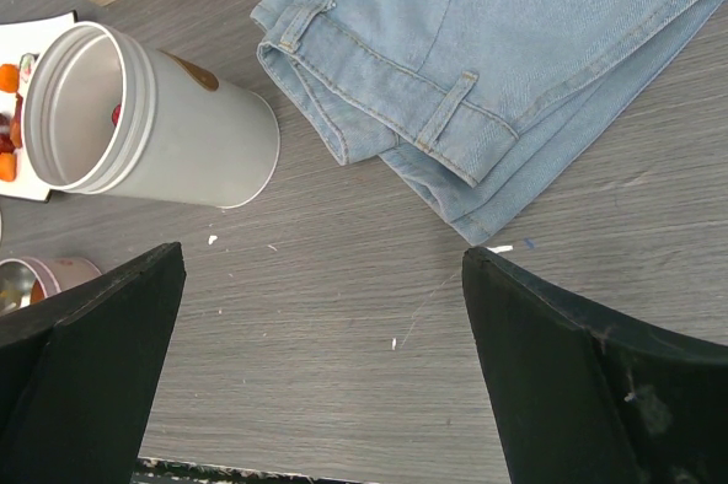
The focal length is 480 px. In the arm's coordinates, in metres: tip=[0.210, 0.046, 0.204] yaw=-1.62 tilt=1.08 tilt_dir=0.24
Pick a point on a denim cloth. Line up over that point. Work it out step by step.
Denim cloth: at (459, 38)
Going straight down, the gripper lands at: (465, 258)
Offset right in the picture: about 0.006 m
Offset up in the picture: about 0.144 m
Picture right, in the arm's axes = (cos(yaw), sin(yaw)) = (cos(-1.62), sin(-1.62)) = (-0.049, -0.999)
Picture up, in the arm's axes = (-sin(yaw), cos(yaw)) = (0.999, -0.049)
Move = offset right * picture right + offset up * picture up = 0.006 * (-0.049, -0.999) + 0.144 * (0.999, -0.049) = (0.144, -0.013) m
New position = tip + move = (0.210, 0.046) + (0.144, -0.013) = (0.354, 0.033) m
Length of the move = sqrt(0.144^2 + (-0.013)^2) = 0.145 m
Lined up already (within 0.02 m)? 0.145 >= 0.02, so no
